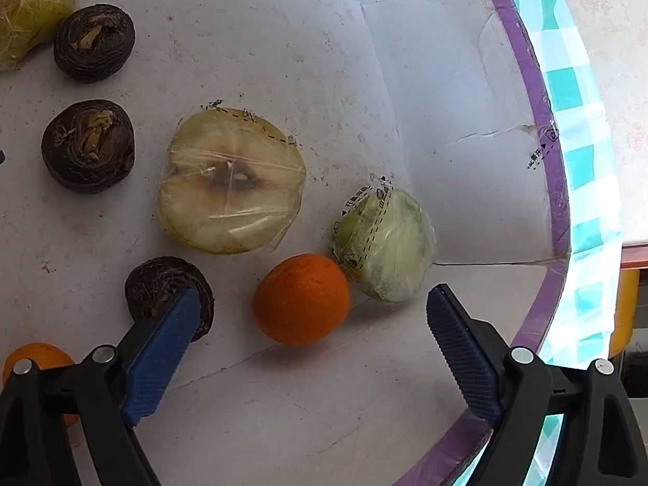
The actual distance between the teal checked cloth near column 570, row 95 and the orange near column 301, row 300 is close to 45 cm.
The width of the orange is 5 cm.
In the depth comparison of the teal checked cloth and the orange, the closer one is the orange.
